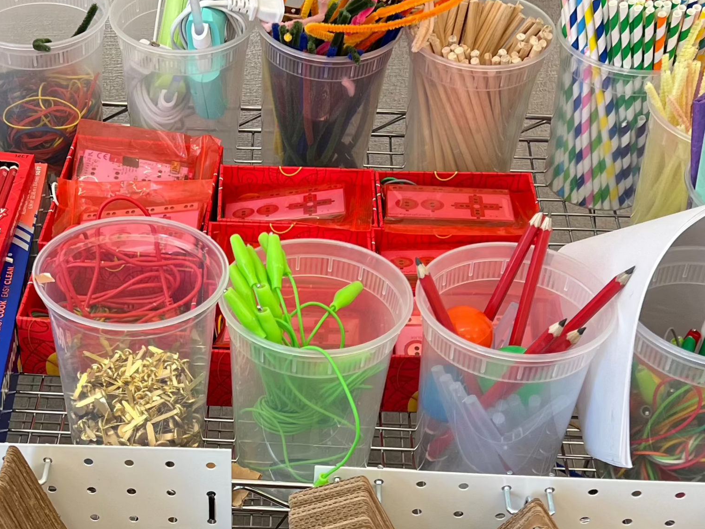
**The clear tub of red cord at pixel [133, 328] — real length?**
about 0.152 m

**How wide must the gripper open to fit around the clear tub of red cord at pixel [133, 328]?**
about 0.108 m

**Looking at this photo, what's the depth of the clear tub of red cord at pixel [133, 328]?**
about 0.962 m

